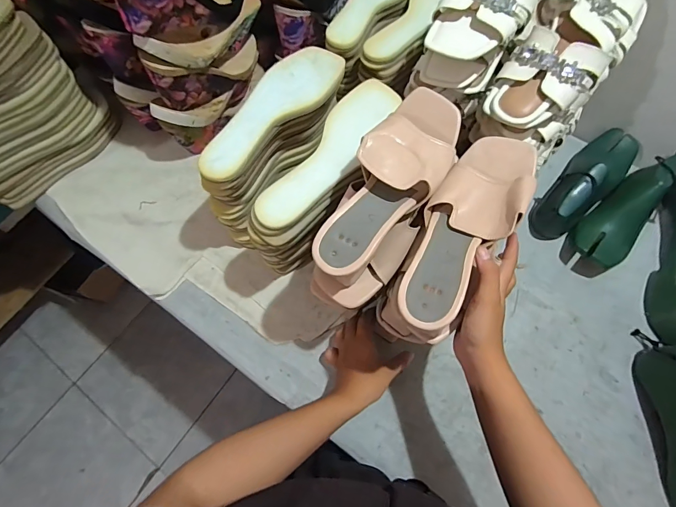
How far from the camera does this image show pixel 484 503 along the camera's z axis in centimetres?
51.1

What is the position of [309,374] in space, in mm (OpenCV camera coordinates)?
(-41, 171, 552)

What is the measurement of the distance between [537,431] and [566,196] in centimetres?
39.2

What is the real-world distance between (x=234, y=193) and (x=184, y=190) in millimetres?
220

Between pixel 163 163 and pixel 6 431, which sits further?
pixel 6 431

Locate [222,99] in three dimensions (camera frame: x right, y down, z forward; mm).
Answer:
(-197, -264, 621)

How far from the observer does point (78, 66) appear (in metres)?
0.700

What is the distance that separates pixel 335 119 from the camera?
18.31 inches

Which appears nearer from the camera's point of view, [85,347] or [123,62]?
[123,62]

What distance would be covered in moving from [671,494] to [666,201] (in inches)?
17.63

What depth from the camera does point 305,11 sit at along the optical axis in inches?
22.96

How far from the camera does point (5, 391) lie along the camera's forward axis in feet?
3.944

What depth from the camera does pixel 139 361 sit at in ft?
4.213

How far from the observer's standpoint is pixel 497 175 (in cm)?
40.9

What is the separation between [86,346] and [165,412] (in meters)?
0.356

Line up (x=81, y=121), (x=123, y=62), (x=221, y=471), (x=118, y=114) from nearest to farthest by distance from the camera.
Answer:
1. (x=221, y=471)
2. (x=123, y=62)
3. (x=81, y=121)
4. (x=118, y=114)

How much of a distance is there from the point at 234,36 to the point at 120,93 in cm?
19.9

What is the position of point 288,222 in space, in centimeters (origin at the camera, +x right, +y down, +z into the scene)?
(-5.7, -3.7, 42.7)

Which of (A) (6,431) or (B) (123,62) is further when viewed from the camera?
(A) (6,431)

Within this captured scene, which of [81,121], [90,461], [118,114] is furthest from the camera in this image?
[90,461]

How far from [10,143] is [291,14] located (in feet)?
1.566

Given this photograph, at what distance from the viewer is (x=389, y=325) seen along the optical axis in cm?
50.0

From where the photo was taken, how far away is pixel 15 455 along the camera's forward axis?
1.144m
